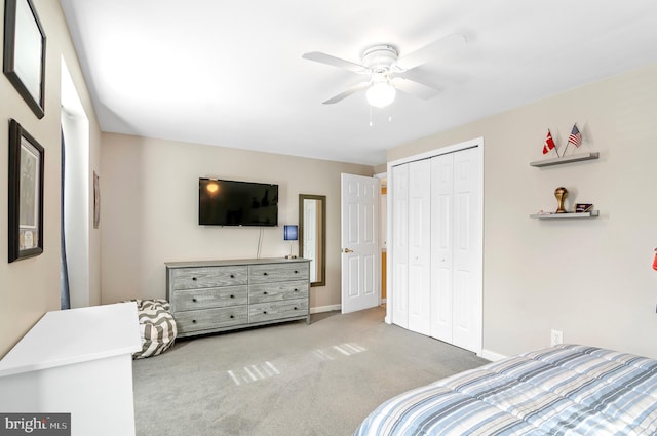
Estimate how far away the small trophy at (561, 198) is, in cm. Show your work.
Edge pixels: (561, 186), (561, 213)
Physical size ≈ 21.5 cm
Size in the image = 213 − 186 = 27 px
Focal length ≈ 340 px
Distance from the camera = focal length × physical size / size in the image = 340 × 21.5 / 27 = 270.7 cm
